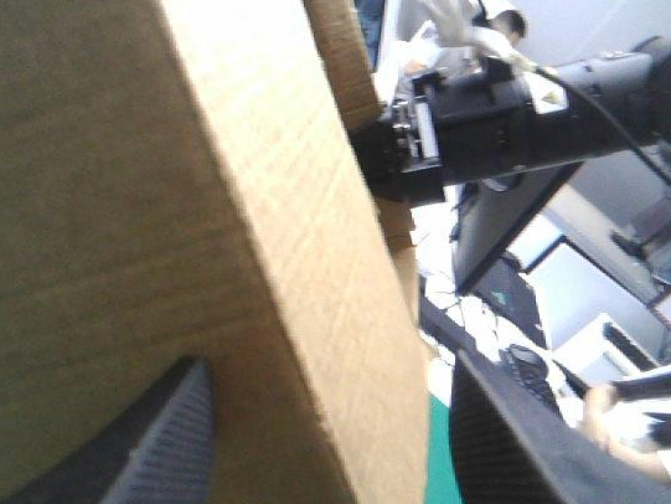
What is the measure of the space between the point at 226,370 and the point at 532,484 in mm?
60

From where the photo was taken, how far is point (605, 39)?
1734 mm

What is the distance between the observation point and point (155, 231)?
0.109m

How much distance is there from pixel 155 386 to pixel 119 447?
19 mm

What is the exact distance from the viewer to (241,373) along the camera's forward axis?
0.389 feet

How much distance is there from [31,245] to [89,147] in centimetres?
2.2

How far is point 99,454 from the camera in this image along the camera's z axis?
0.268 feet

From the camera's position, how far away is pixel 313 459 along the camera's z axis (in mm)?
127

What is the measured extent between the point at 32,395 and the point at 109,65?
0.066m

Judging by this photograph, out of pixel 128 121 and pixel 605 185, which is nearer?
pixel 128 121

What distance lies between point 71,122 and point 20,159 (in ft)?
0.037

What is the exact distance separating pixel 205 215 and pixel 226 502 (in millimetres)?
63

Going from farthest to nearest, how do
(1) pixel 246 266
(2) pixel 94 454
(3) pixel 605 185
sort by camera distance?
1. (3) pixel 605 185
2. (1) pixel 246 266
3. (2) pixel 94 454

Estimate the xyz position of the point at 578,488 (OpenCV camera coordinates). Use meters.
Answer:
(0.028, 0.028, 0.073)

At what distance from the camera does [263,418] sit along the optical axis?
0.402 ft

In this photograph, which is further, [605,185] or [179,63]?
[605,185]

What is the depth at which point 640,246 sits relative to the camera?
6.304 ft

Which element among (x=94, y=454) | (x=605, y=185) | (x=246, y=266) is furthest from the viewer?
(x=605, y=185)

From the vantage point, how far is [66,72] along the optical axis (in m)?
0.100

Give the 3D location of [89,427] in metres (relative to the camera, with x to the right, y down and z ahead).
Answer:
(-0.049, 0.035, 0.123)

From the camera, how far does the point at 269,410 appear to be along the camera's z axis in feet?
0.400

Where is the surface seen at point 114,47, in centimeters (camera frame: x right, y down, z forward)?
(-3.6, -3.3, 9.8)
